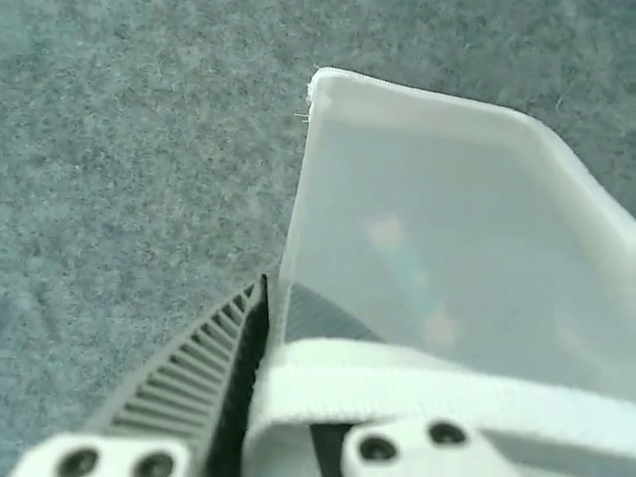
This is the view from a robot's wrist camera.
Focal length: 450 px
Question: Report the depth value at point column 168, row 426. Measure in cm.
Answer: 8.1

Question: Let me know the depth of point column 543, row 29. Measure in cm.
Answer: 25.4

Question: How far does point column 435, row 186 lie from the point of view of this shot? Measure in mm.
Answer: 247

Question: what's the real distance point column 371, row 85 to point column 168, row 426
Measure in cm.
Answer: 20.9

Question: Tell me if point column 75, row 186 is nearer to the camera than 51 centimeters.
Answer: Yes.

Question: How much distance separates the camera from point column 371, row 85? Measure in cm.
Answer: 24.4

